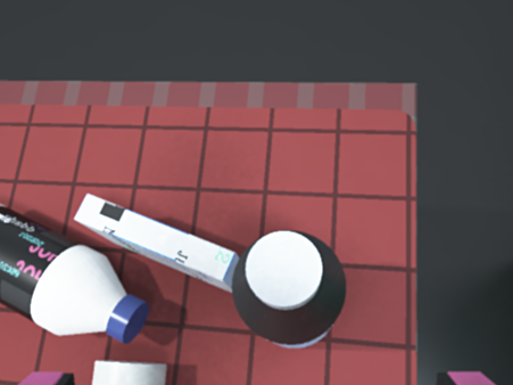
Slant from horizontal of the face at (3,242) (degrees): 18
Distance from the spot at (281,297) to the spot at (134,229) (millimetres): 136
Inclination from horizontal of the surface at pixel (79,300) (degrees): 31
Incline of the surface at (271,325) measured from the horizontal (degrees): 63
